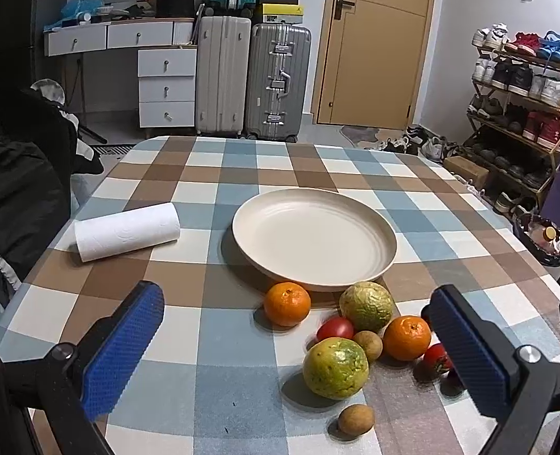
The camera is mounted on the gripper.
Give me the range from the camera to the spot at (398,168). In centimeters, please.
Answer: 64.3
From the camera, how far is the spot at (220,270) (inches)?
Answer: 13.4
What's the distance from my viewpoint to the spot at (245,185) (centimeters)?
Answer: 50.9
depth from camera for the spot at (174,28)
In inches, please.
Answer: 57.3
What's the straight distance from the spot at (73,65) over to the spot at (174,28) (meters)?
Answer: 0.909
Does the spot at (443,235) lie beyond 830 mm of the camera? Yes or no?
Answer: no
